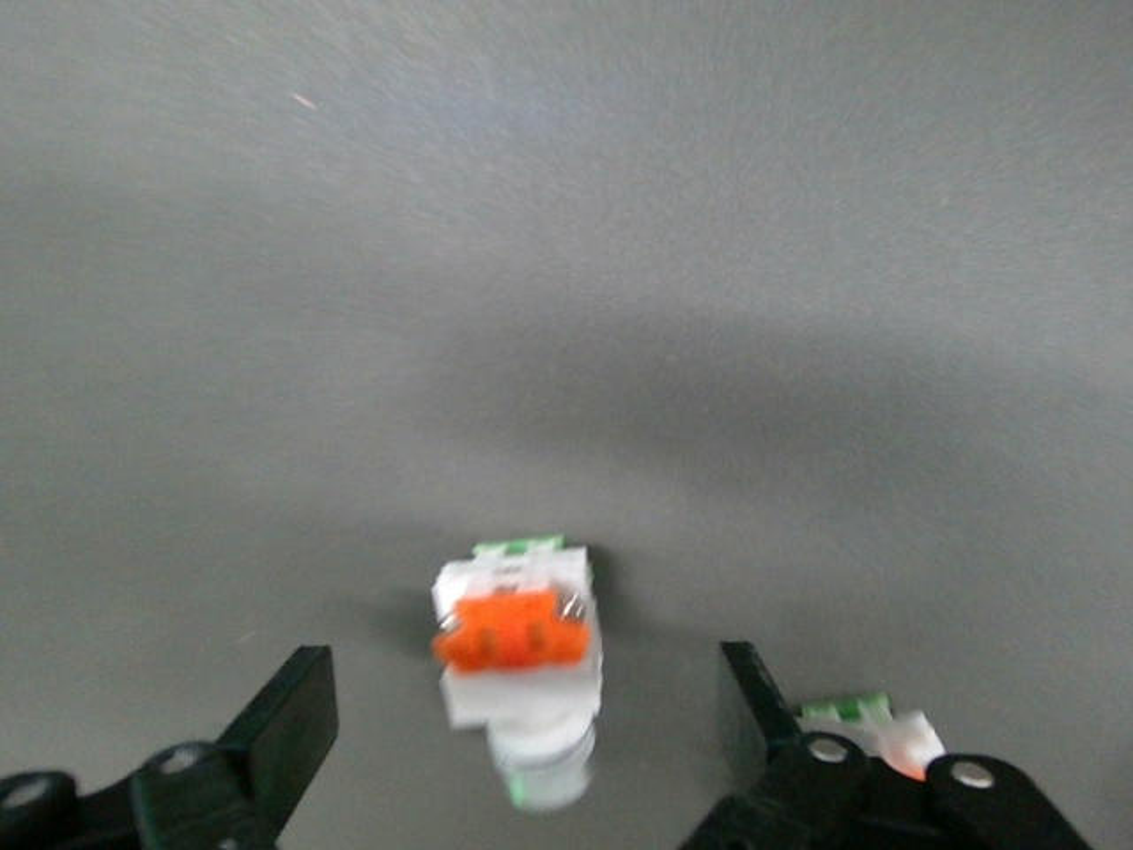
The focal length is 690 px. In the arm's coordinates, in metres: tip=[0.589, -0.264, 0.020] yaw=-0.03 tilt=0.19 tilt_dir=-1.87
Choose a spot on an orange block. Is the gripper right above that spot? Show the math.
Orange block: at (516, 652)
Going straight down, the gripper lands at: (528, 692)
Error right in the image ~ -0.002 m
Error up in the image ~ 0.013 m
Image right, in the arm's axes = (cos(yaw), sin(yaw)) = (cos(-0.03), sin(-0.03)) = (1.000, -0.030)
Image up, in the arm's axes = (-sin(yaw), cos(yaw)) = (0.030, 1.000)
Move = error right * image right + error up * image up = -0.002 * (1.000, -0.030) + 0.013 * (0.030, 1.000) = (-0.002, 0.013) m
Target = tip + move = (0.589, -0.264) + (-0.002, 0.013) = (0.587, -0.251) m
Length of the move = sqrt((-0.002)**2 + 0.013**2) = 0.013 m
Lined up (within 0.02 m)? 0.013 < 0.02, so yes
